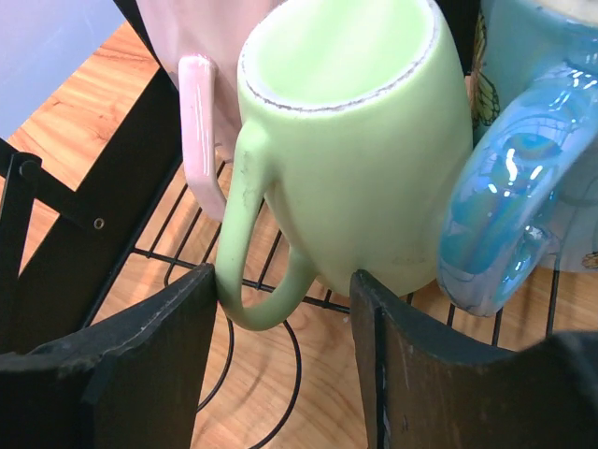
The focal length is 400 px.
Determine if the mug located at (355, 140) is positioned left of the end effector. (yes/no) No.
